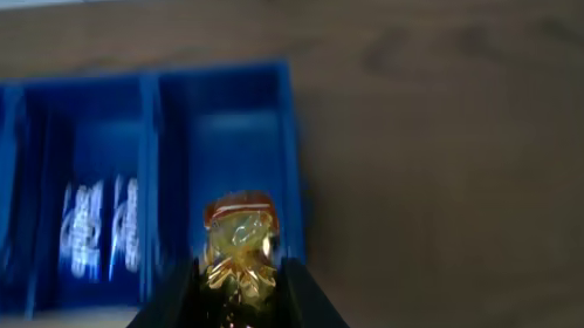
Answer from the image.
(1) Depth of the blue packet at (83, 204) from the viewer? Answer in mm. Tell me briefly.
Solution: The camera is 304 mm from the blue packet at (83, 204).
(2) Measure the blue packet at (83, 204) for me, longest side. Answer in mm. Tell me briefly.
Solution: Roughly 74 mm at its longest.
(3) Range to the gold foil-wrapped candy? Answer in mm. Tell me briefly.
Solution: That's 84 mm.
